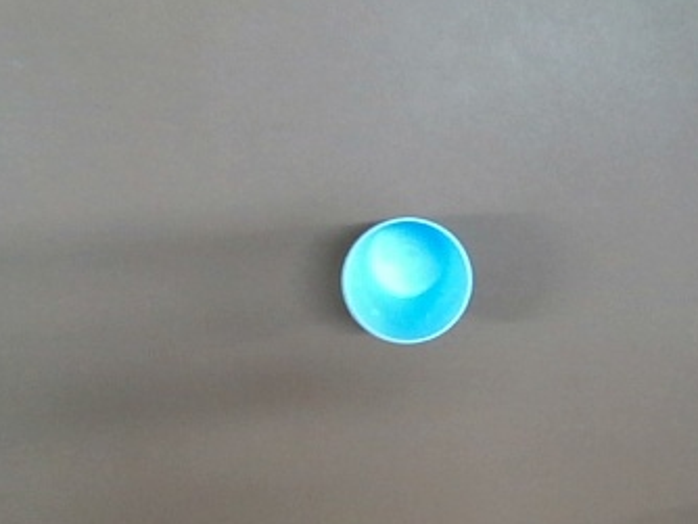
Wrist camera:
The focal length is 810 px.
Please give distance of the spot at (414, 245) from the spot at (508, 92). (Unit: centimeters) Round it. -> 12 cm
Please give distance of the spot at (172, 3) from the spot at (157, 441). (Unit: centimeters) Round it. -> 31 cm
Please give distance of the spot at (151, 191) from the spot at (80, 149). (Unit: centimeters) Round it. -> 5 cm
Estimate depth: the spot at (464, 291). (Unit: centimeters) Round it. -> 51 cm
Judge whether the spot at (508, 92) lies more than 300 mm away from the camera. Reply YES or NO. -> YES
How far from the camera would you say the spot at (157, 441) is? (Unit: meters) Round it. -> 0.60 m
